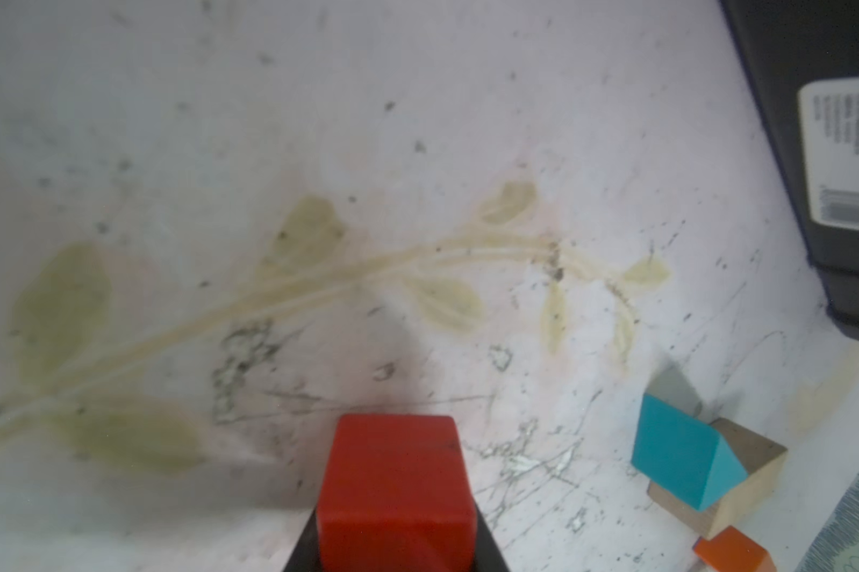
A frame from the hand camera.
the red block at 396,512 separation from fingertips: 3.3 cm
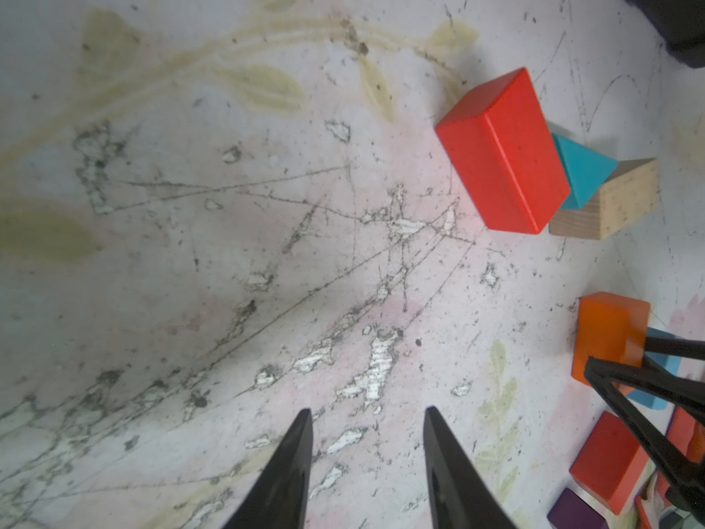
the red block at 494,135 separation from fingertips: 10.8 cm
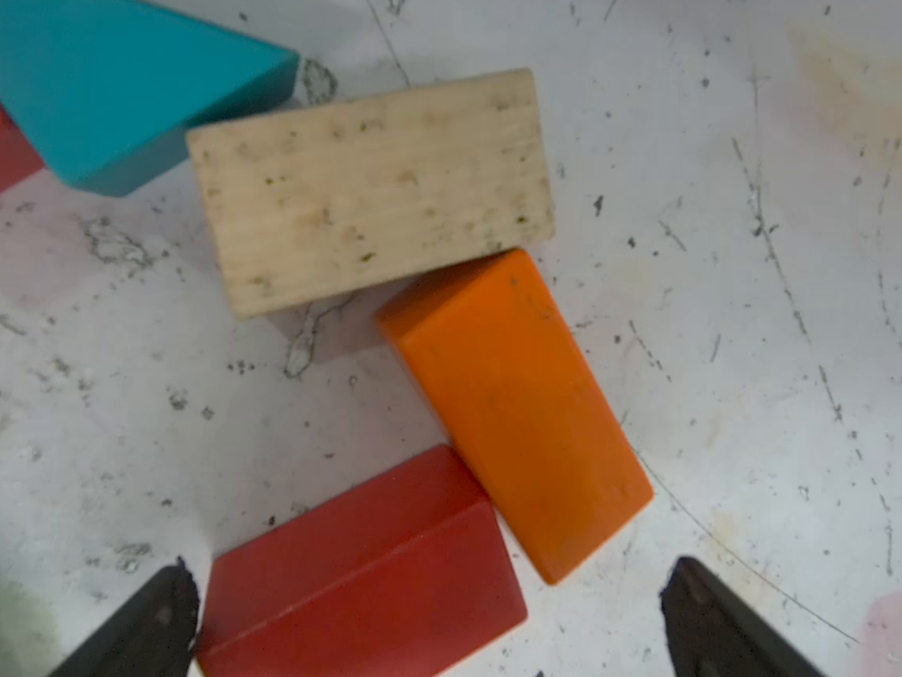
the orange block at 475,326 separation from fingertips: 4.6 cm
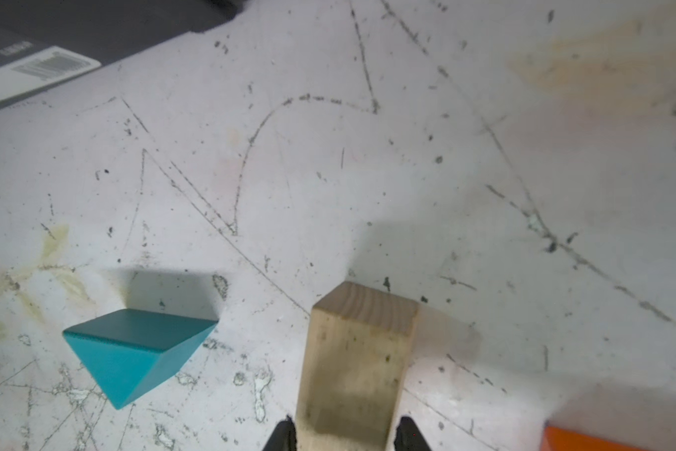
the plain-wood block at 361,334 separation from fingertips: 2.9 cm
